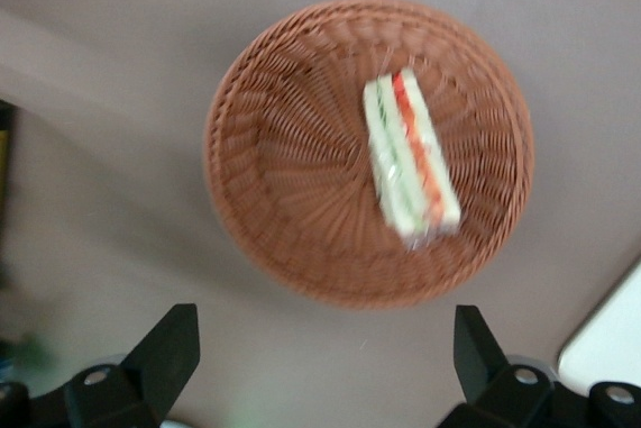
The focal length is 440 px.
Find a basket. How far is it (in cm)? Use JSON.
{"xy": [287, 166], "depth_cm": 43.9}
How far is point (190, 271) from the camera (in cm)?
50.4
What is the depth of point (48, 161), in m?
0.46
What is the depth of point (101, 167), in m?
0.46
